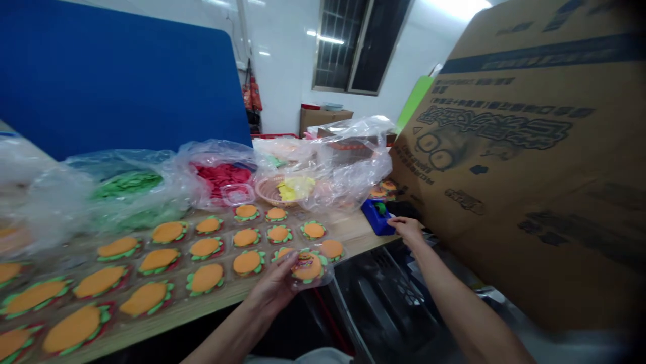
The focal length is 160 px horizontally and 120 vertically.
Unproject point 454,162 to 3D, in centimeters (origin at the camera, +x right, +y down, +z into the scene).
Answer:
(59.5, -10.8, 67.6)

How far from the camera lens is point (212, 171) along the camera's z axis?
89.5 centimetres

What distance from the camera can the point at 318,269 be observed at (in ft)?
0.990

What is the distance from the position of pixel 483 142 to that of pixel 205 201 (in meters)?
1.095

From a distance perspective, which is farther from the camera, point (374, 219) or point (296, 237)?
point (374, 219)

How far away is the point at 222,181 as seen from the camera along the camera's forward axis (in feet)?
2.704

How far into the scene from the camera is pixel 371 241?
22.27 inches

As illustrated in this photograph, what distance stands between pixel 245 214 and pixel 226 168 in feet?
1.704

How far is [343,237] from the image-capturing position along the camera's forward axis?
1.831ft

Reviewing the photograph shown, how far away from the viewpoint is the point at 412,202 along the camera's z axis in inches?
31.95

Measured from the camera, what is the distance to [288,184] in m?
0.741

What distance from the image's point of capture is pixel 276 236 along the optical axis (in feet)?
1.669

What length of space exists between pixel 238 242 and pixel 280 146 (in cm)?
100.8

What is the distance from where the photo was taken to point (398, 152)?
3.153 ft

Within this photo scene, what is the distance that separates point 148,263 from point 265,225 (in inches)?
12.20

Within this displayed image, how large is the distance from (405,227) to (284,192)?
1.741 ft

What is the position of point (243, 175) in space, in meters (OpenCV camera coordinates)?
(-0.411, -0.047, 0.904)

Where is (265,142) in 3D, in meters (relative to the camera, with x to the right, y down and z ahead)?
(-0.410, -0.420, 1.291)

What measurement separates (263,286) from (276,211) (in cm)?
36.6
